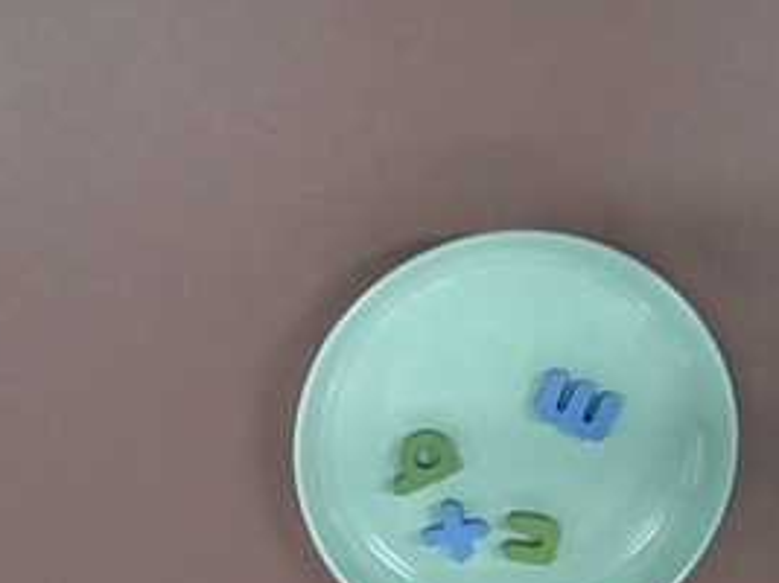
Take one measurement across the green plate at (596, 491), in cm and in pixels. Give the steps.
Physical size ≈ 19.9 cm
Edges: (296, 444), (736, 444)
Size in pixels = 736 - 296 = 440 px
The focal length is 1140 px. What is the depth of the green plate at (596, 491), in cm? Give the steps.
Distance = focal length × physical size / size in pixels = 1140 × 19.9 / 440 = 51.6 cm
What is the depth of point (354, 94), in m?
0.493
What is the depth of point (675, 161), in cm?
51.0
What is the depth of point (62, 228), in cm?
49.7
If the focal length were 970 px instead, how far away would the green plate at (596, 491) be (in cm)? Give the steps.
Distance = focal length × physical size / size in pixels = 970 × 19.9 / 440 = 43.9 cm
